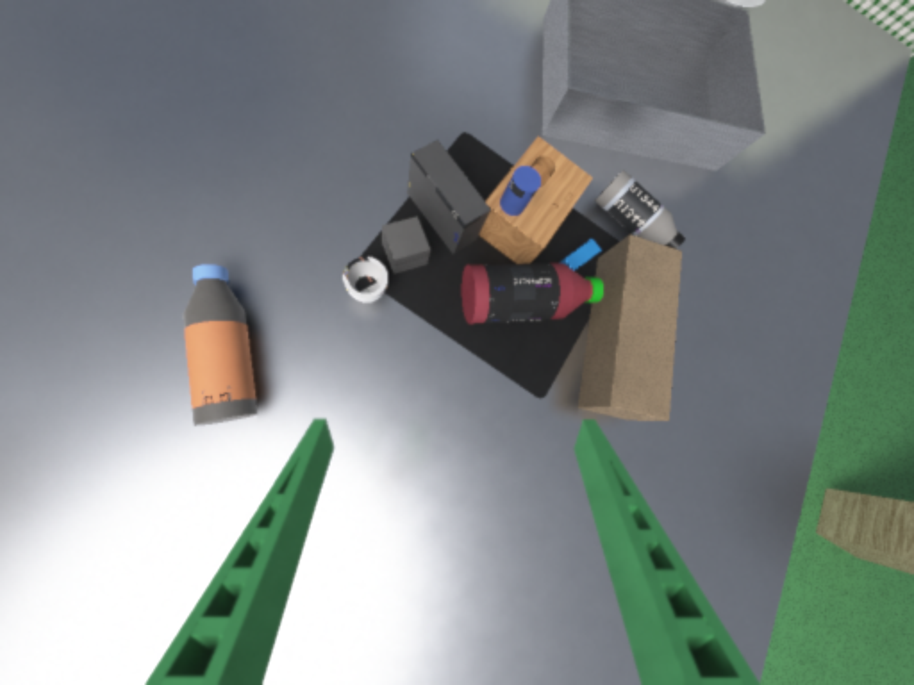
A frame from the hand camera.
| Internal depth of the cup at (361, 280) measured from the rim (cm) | 3.1 cm |
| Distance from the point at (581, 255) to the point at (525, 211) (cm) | 10.3 cm |
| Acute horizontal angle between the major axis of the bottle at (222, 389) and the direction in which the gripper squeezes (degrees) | 77 degrees |
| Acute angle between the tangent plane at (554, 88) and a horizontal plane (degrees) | 90 degrees |
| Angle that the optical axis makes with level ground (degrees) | 74 degrees |
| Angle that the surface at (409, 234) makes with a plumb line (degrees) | 90 degrees |
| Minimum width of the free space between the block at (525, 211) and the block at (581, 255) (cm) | 3.2 cm |
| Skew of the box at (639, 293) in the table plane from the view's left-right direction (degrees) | 78 degrees |
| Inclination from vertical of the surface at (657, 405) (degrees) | 89 degrees |
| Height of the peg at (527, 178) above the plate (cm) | 4.5 cm |
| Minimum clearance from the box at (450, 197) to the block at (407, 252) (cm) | 2.4 cm |
